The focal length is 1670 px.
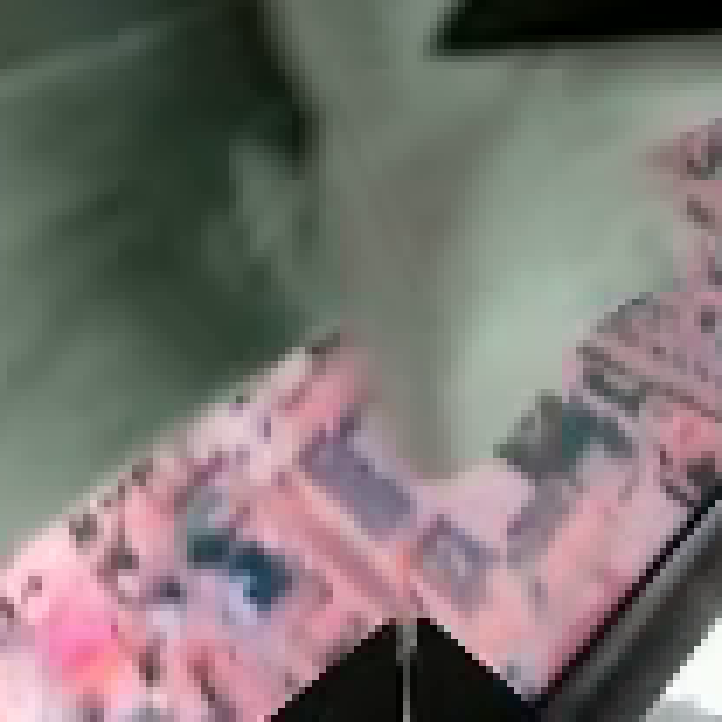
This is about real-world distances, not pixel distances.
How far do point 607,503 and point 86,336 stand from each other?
0.781 ft

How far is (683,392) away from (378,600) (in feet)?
0.645

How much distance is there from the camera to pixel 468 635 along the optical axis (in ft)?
1.893

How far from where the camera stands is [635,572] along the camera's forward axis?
64.4 centimetres

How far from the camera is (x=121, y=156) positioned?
50.7 centimetres

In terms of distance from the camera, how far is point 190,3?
0.524 meters

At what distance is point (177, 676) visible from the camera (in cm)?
49.2

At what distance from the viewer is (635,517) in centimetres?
65.0

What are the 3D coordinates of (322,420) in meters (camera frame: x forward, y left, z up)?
(0.550, 0.013, -0.020)

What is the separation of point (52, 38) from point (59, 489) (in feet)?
0.432

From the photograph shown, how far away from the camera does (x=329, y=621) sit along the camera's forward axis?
1.756 feet

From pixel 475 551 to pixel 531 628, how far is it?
0.038 meters

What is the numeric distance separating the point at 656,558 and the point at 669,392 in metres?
0.071

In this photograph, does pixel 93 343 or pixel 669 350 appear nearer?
pixel 93 343

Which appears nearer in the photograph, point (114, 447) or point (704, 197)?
point (114, 447)

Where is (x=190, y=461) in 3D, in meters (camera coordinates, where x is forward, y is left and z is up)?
(0.511, 0.052, -0.031)

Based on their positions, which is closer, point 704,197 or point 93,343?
point 93,343

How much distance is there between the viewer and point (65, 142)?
0.494 metres

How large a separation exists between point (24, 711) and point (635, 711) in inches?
9.66

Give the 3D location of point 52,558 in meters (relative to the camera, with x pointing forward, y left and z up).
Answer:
(0.472, 0.087, -0.056)

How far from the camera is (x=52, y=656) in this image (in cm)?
46.6
